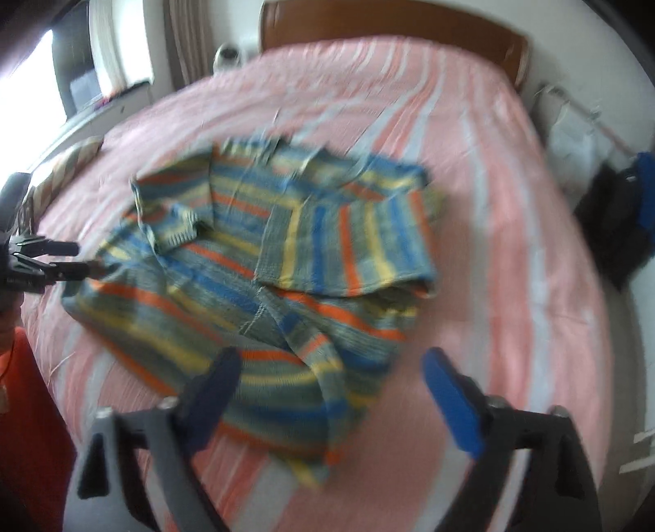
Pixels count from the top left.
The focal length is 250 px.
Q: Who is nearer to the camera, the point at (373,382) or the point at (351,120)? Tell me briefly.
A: The point at (373,382), by the look of it.
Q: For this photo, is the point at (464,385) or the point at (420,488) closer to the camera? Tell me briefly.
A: It's the point at (464,385).
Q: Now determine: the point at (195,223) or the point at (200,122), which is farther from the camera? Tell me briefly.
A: That would be the point at (200,122).
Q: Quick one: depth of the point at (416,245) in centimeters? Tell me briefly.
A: 21.7 centimetres.
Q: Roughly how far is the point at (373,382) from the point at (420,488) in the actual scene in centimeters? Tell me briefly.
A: 9.0 centimetres
